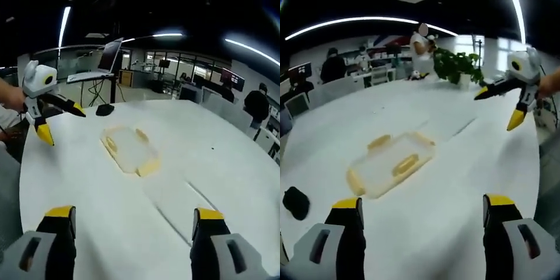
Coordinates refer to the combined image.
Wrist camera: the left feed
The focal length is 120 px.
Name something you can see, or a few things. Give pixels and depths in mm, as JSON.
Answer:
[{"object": "stand", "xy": [113, 88], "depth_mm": 842}]

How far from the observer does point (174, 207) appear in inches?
8.11

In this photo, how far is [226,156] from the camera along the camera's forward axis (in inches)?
14.79

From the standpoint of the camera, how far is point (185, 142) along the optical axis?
0.41 m

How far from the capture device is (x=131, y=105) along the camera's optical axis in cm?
64.1

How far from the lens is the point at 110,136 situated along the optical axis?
1.225ft

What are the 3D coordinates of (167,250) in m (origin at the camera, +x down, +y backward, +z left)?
(0.176, -0.134, -0.048)

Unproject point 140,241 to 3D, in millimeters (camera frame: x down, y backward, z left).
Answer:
(160, -147, -3)

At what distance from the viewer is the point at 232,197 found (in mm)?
229

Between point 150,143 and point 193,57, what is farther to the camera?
point 193,57

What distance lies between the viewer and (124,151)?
32.3cm

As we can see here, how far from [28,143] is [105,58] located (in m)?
0.72

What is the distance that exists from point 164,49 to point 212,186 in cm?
590.1

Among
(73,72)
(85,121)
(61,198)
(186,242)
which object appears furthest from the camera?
(73,72)

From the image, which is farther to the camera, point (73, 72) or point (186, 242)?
point (73, 72)

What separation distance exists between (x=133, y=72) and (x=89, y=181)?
4535mm

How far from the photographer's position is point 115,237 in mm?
147

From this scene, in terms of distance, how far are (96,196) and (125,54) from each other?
6.07m
